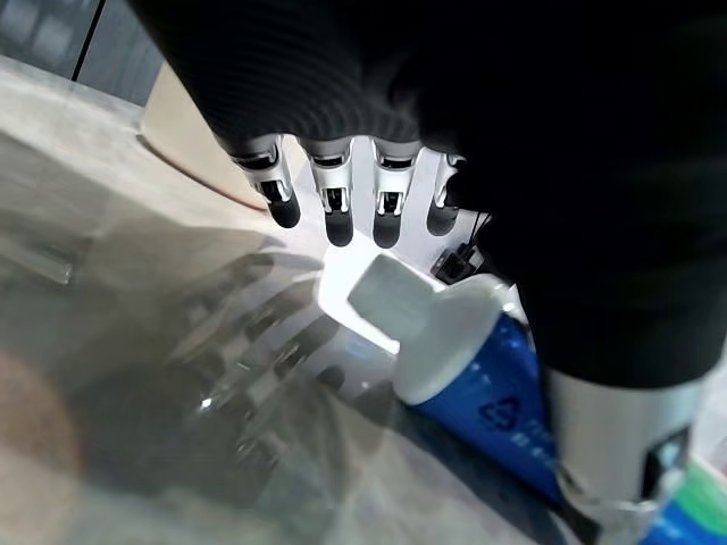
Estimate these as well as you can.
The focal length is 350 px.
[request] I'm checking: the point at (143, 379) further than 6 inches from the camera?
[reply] no
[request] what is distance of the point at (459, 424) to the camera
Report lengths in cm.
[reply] Looks like 12.7 centimeters.
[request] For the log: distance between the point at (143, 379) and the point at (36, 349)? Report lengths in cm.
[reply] That's roughly 2.1 centimeters.
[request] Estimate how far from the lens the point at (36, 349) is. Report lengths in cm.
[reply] Roughly 7.4 centimeters from the viewpoint.
